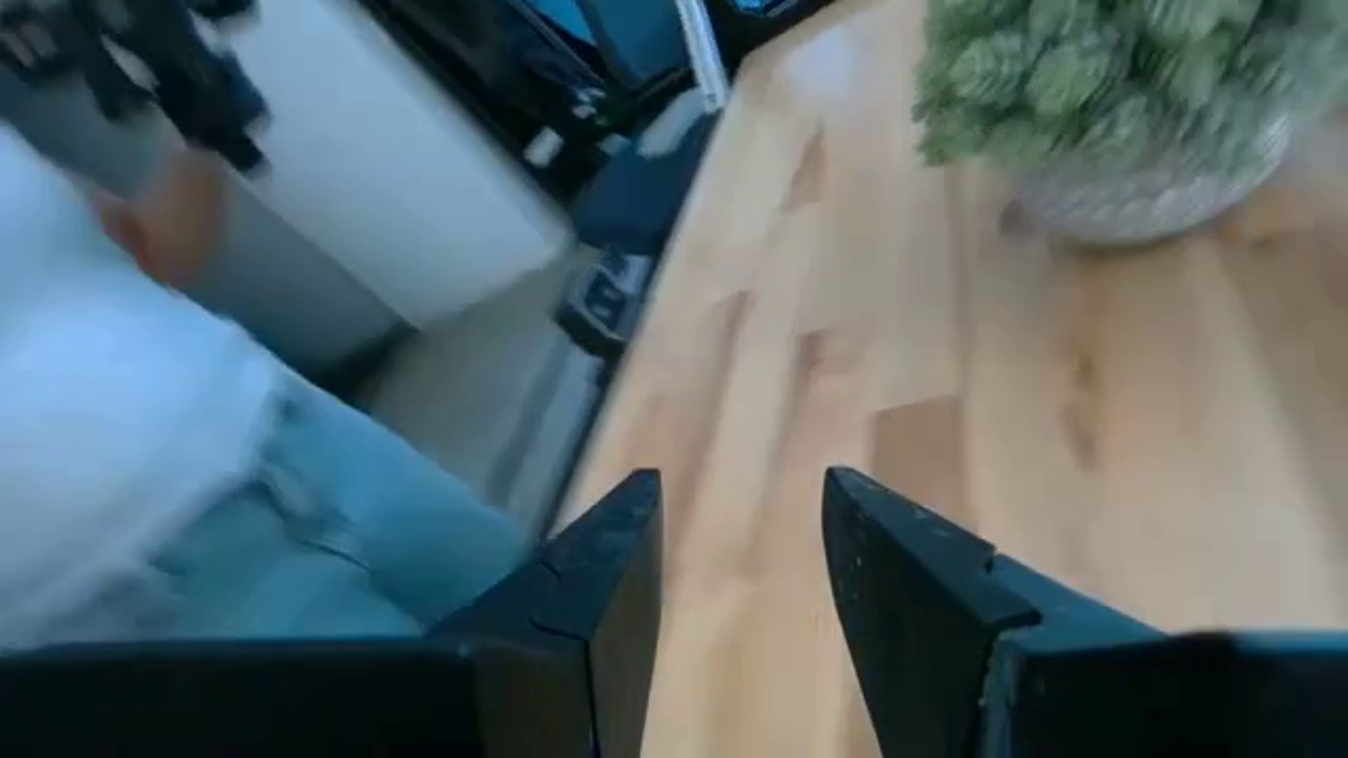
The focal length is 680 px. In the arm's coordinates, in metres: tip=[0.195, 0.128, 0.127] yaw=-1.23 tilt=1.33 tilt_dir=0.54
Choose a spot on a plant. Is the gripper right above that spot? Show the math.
Plant: at (1056, 76)
Where the gripper would land: below the picture
Gap right in the picture ≈ 0.095 m
Gap up in the picture ≈ 0.142 m
Picture right, in the arm's axes = (cos(yaw), sin(yaw)) = (cos(-1.23), sin(-1.23)) = (0.334, -0.942)
Picture up, in the arm's axes = (-sin(yaw), cos(yaw)) = (0.942, 0.334)
Move = gap right × picture right + gap up × picture up = 0.095 × (0.334, -0.942) + 0.142 × (0.942, 0.334) = (0.165, -0.042) m
Target = tip + move = (0.195, 0.128) + (0.165, -0.042) = (0.360, 0.086) m
Distance to move = √(0.165² + (-0.042)²) = 0.170 m
Lined up (within 0.02 m)? 0.170 ≥ 0.02, so no
